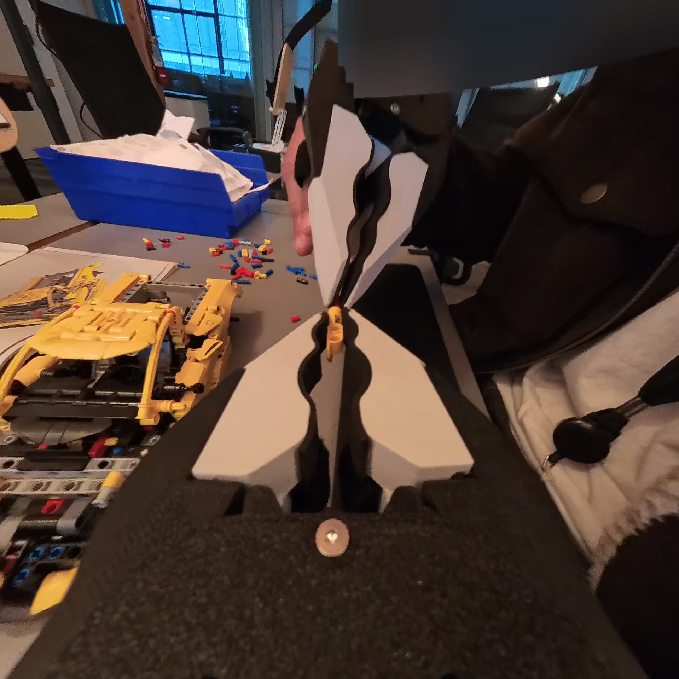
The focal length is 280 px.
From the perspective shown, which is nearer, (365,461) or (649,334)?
(365,461)

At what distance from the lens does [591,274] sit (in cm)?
21.4

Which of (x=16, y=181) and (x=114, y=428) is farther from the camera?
(x=16, y=181)

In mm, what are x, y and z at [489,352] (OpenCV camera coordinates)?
(153, 13, 291)

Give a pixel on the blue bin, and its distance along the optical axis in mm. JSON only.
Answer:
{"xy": [147, 198], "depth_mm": 454}

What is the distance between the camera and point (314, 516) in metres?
0.052

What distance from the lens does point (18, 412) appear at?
162 mm

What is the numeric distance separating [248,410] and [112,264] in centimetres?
43.0

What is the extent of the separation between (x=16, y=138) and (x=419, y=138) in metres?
0.487

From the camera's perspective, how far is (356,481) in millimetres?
179

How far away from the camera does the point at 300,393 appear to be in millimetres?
85

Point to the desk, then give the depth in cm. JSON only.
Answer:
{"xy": [264, 305], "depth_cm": 34.9}

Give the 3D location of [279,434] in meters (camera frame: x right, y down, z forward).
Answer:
(-0.015, 0.024, 0.072)

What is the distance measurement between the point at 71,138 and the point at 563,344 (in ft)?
17.425

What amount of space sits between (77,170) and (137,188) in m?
0.088

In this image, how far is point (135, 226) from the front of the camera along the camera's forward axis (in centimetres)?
49.1

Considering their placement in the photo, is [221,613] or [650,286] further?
[650,286]

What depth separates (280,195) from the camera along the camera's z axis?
0.738m

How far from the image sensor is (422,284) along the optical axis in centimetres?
38.2
